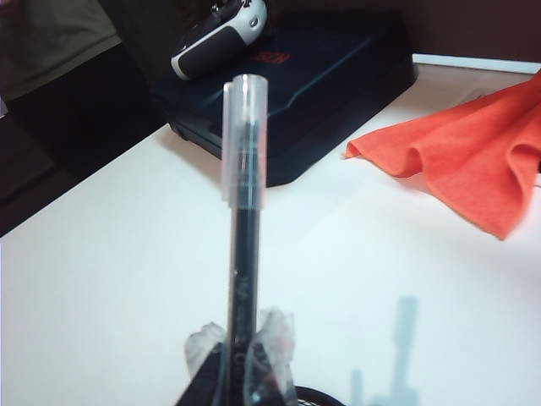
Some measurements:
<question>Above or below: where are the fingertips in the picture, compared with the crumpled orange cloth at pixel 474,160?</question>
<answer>below</answer>
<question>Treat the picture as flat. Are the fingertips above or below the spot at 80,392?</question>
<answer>above</answer>
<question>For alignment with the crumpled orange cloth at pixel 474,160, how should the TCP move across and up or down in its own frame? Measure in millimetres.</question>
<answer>right 188 millimetres and down 73 millimetres</answer>
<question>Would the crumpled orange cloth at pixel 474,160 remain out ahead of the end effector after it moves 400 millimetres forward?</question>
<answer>no</answer>
